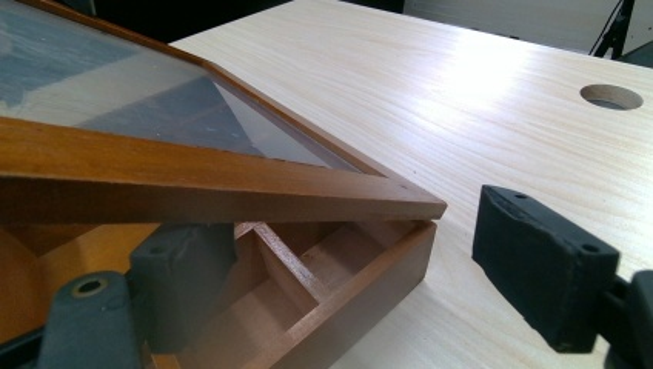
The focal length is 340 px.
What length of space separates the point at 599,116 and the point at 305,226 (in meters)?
0.293

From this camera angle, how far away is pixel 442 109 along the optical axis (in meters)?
0.334

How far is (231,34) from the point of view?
0.549 metres

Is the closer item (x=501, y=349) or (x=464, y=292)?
(x=501, y=349)

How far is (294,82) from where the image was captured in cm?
40.6

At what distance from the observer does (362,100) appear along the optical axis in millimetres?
360

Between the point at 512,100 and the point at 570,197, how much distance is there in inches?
5.32

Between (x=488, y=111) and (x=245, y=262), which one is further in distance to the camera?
(x=488, y=111)

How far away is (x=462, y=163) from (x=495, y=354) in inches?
5.90

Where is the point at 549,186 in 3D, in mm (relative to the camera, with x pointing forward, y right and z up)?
(248, 166, -2)

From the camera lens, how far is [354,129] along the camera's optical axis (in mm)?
322

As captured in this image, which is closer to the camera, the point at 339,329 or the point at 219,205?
the point at 219,205

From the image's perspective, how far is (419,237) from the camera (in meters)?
0.165

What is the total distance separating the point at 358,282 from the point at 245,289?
84 mm

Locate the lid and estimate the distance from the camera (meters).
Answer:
(191, 185), 0.066 meters

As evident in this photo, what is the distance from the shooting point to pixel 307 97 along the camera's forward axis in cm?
37.4

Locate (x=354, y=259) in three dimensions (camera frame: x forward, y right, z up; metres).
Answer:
(0.216, 0.019, -0.048)

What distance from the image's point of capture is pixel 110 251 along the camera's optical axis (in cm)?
22.5
